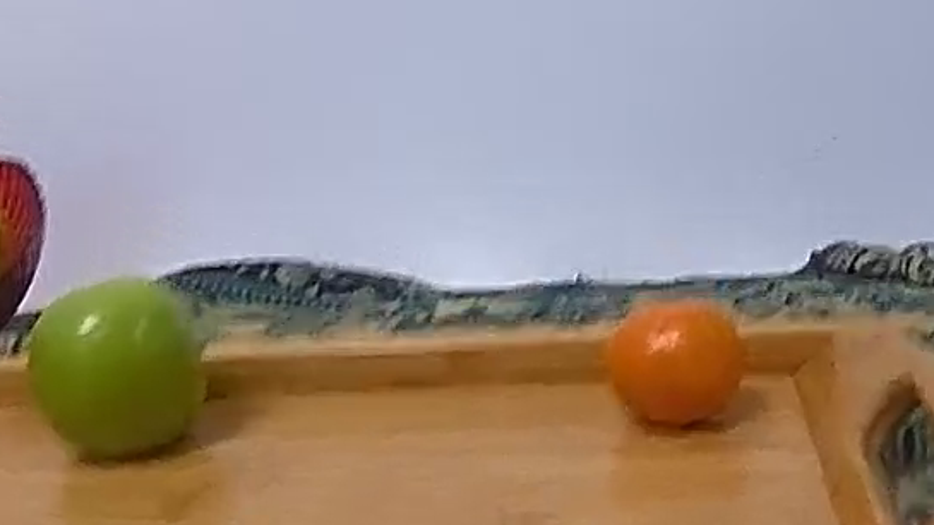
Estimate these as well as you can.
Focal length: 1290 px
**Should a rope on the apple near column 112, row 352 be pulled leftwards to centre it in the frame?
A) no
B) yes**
A) no

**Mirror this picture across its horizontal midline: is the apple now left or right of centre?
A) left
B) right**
A) left

